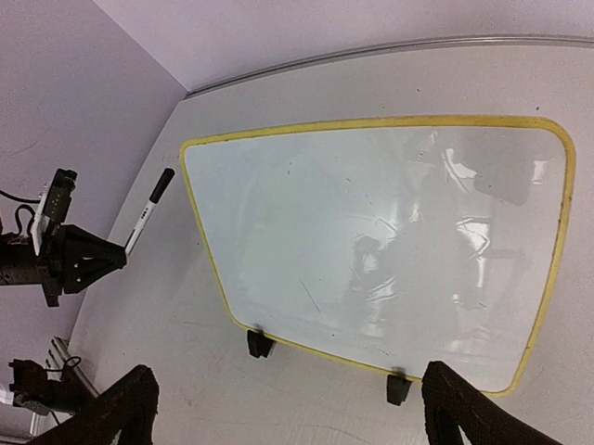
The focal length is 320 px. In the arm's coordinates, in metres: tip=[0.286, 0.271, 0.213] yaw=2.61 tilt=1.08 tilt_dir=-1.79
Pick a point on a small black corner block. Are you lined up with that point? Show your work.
Small black corner block: at (261, 345)
Where the gripper would land, going straight down: (404, 383)
Error right in the image ≈ -0.147 m
Error up in the image ≈ 0.049 m
Image right, in the arm's axes = (cos(yaw), sin(yaw)) = (cos(2.61), sin(2.61)) = (-0.862, 0.507)
Image up, in the arm's axes = (-sin(yaw), cos(yaw)) = (-0.507, -0.862)
Move = error right × image right + error up × image up = -0.147 × (-0.862, 0.507) + 0.049 × (-0.507, -0.862) = (0.102, -0.117) m
Goal = tip + move = (0.286, 0.271) + (0.102, -0.117) = (0.388, 0.154) m
Distance to move = √(0.102² + (-0.117)²) = 0.155 m
Lined up (within 0.02 m)? 0.155 ≥ 0.02, so no
